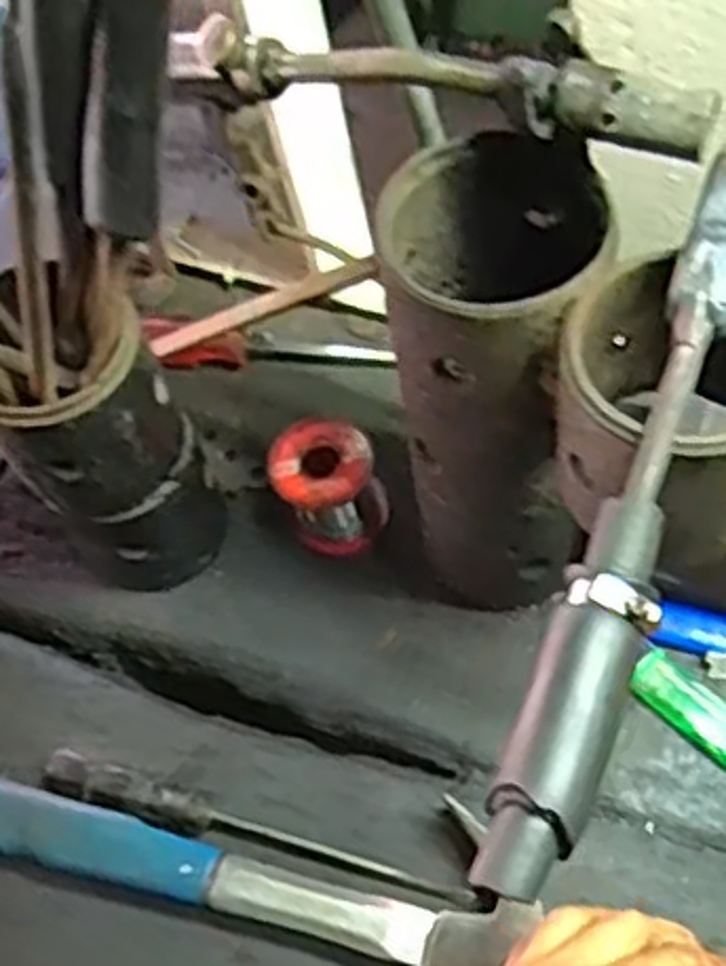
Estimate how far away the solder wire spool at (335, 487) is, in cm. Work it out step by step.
Edges: (327, 419), (327, 556)
True size ~ 7.3 cm
Size in the image = 556 - 419 = 137 px
Focal length ~ 1190 px
Distance from the camera = focal length * true size / size in the image = 1190 * 7.3 / 137 = 63.4 cm
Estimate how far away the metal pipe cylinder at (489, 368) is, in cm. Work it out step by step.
Edges: (477, 132), (547, 598)
True size ~ 21.0 cm
Size in the image = sqrt((547 - 477)**2 + (598 - 132)**2) = 471 px
Distance from the camera = focal length * true size / size in the image = 1190 * 21.0 / 471 = 53.1 cm
